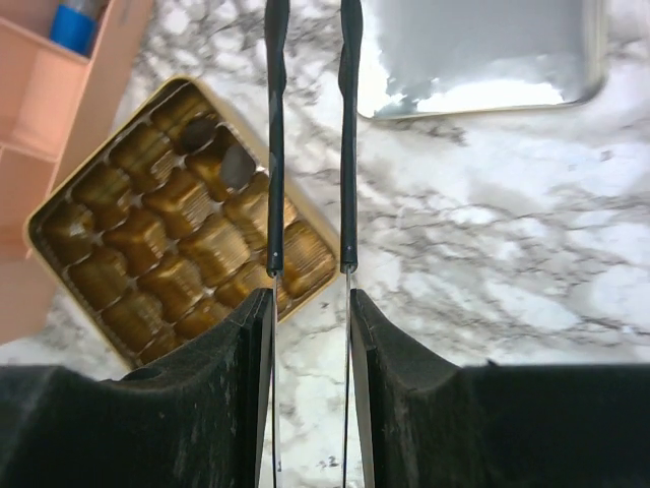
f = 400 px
the point at (50,131) camera distance: 0.321 metres.
sensor-to-point at (498,332) distance: 0.315 metres.
the point at (117,298) depth estimate: 0.305 metres.
